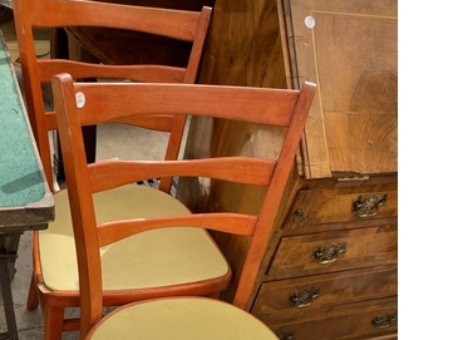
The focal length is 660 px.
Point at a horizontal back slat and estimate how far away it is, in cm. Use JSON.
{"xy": [185, 103], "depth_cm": 98.3}
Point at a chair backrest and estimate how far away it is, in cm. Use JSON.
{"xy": [213, 167], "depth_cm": 105.2}
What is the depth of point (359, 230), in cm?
131.0
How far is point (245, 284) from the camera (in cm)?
119.2
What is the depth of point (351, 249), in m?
1.34
